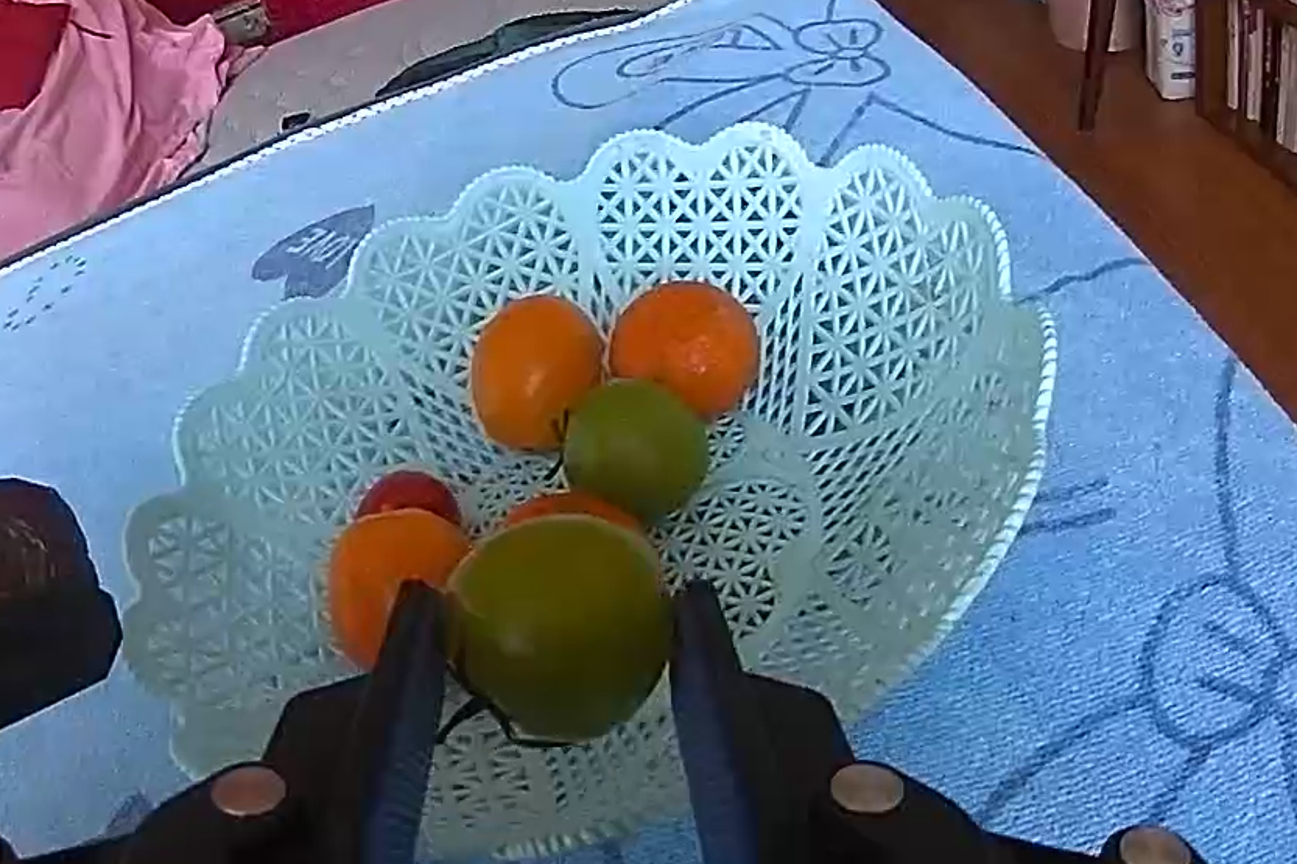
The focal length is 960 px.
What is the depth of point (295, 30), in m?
2.985
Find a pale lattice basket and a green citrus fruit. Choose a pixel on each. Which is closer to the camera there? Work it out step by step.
Pale lattice basket: pixel (874, 472), depth ≈ 21.5 cm
Green citrus fruit: pixel (562, 614), depth ≈ 11.2 cm
Compare the depths: 11.2 < 21.5
Closer to the camera: green citrus fruit
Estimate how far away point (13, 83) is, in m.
1.587
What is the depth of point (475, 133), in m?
0.458
